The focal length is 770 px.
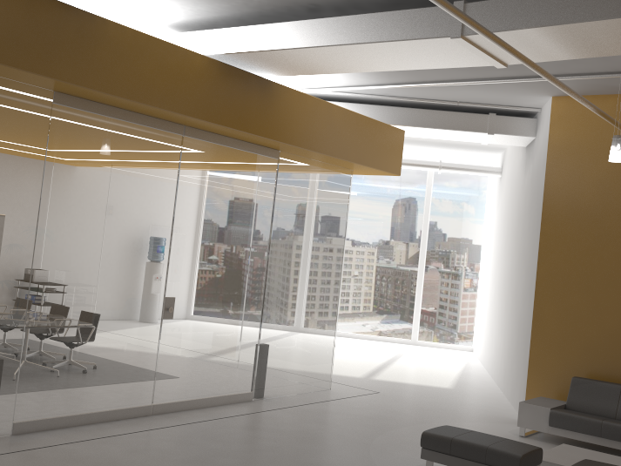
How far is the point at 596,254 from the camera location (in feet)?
33.2

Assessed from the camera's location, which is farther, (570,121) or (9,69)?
(570,121)

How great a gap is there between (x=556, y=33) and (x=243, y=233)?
4.76 m

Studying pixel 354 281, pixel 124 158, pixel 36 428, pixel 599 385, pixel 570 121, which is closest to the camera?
pixel 36 428

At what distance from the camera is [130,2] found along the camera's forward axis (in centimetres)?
841

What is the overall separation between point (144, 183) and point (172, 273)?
3.68 feet

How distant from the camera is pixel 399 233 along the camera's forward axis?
18875 mm

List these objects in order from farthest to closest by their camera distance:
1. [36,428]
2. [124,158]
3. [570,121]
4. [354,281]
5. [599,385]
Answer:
1. [354,281]
2. [570,121]
3. [599,385]
4. [124,158]
5. [36,428]

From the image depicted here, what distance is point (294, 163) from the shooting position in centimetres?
1046

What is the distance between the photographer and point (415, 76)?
10.3 metres

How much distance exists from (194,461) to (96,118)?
3.51m

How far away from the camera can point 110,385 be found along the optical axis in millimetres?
8273

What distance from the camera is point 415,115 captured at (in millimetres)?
12030

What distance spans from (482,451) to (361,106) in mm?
6545

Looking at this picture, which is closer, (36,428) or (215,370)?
(36,428)

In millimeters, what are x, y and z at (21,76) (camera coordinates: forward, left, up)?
(6896, 2564, 1392)

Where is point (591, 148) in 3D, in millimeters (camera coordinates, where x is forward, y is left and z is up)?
(10264, -3788, 1137)

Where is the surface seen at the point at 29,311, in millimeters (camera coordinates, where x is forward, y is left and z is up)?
(7446, 2670, -742)

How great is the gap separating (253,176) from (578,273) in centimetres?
451

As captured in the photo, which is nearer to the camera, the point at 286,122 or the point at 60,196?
the point at 60,196

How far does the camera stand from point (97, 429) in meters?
7.89

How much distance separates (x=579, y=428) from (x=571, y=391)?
801 mm

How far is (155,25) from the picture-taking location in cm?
926
